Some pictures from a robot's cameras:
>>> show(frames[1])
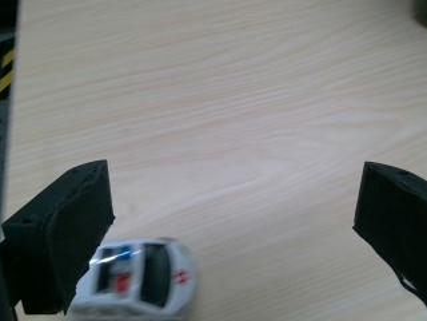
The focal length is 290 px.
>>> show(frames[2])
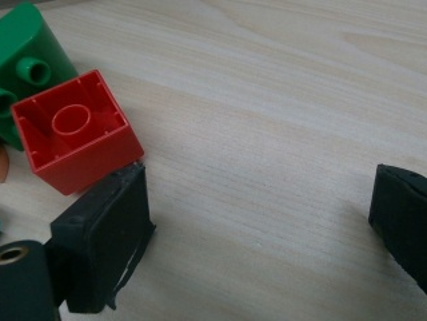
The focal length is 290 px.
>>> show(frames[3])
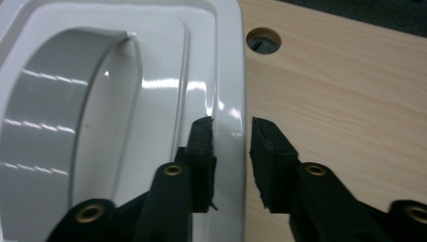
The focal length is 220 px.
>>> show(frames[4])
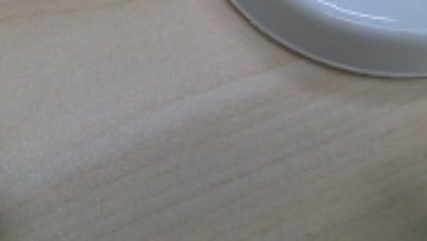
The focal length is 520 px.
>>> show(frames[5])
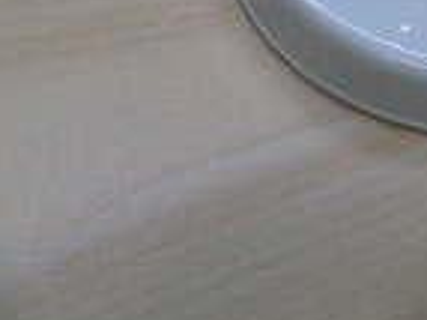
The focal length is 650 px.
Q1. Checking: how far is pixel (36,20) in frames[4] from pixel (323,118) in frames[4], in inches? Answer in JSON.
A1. {"answer_in": 2.7}

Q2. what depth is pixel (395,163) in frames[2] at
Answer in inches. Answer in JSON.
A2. {"answer_in": 4.3}

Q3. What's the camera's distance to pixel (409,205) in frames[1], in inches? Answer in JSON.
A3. {"answer_in": 2.9}

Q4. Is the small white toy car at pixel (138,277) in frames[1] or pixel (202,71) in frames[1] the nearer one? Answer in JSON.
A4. {"answer": "small white toy car at pixel (138,277) in frames[1]"}

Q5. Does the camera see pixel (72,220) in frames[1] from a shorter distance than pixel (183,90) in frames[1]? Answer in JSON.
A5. {"answer": true}

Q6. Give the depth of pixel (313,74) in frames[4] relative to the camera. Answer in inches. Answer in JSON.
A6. {"answer_in": 4.6}

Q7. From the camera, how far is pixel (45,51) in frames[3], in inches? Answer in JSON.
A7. {"answer_in": 5.1}

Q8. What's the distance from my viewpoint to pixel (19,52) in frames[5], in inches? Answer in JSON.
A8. {"answer_in": 4.7}

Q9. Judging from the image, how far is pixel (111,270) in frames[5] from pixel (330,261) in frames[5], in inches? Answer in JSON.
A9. {"answer_in": 1.4}

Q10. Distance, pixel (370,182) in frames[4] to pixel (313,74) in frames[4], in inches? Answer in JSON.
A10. {"answer_in": 1.0}

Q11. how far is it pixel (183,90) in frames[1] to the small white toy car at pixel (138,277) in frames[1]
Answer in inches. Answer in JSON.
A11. {"answer_in": 6.6}

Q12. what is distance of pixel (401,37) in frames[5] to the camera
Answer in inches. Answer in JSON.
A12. {"answer_in": 4.3}

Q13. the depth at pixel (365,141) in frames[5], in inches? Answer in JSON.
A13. {"answer_in": 4.5}

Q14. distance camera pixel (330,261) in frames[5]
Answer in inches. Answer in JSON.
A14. {"answer_in": 4.1}

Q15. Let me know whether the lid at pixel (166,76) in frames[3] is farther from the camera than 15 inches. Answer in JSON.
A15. {"answer": false}

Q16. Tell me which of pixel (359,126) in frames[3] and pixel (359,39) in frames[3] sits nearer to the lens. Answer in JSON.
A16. {"answer": "pixel (359,126) in frames[3]"}

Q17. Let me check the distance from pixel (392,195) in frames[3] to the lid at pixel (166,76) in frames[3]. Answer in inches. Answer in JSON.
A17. {"answer_in": 10.2}

